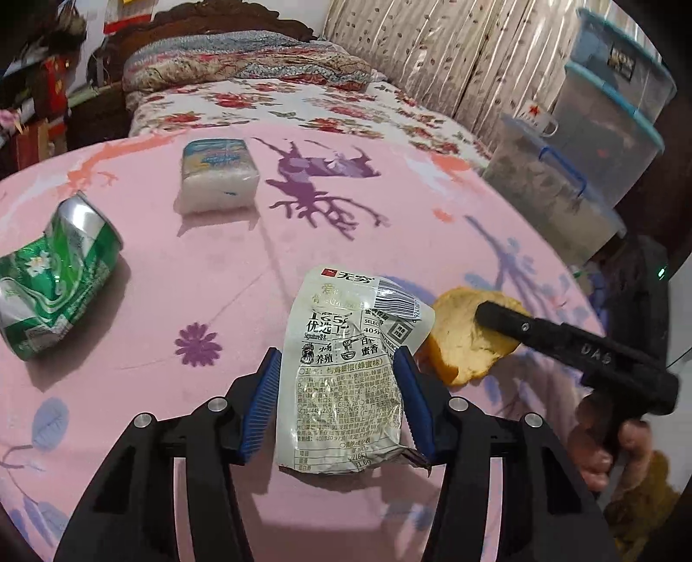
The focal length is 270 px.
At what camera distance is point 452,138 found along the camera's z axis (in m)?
0.991

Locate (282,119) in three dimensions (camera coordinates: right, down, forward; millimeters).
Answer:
(-153, -457, 593)

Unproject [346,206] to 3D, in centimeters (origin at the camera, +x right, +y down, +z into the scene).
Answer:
(0.7, -8.2, 25.1)

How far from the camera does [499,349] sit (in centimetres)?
16.5

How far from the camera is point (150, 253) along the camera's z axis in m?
0.150

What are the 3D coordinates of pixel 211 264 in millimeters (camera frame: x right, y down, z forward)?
(-84, -17, 161)

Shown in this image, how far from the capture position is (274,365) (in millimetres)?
108

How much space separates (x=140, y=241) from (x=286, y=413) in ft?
0.524

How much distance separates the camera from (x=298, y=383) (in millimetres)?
117

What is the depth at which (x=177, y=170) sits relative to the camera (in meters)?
0.223

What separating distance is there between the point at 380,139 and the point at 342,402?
2.416 ft

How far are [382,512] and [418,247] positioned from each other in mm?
216

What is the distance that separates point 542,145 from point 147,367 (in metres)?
0.808

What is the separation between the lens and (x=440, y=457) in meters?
0.061

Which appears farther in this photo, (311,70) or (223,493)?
(311,70)

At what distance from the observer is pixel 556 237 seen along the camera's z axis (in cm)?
52.5

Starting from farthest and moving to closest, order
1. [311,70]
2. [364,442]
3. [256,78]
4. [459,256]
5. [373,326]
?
[311,70] > [256,78] > [459,256] > [373,326] > [364,442]

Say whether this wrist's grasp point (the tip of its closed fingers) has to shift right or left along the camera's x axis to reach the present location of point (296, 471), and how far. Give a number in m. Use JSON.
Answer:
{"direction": "left", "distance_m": 0.020}

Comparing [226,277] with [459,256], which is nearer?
[226,277]

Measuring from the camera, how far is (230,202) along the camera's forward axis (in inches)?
7.34

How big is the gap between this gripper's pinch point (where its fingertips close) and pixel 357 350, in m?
0.014

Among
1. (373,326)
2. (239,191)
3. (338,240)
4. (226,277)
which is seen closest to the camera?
(373,326)

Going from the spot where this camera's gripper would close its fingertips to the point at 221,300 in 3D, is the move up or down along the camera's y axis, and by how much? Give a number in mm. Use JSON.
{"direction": "up", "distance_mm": 29}

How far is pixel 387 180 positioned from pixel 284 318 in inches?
10.18

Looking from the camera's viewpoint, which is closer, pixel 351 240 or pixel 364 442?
pixel 364 442

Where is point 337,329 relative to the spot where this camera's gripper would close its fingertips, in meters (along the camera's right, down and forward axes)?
(0.000, -0.015, 0.001)

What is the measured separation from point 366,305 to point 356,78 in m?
1.534
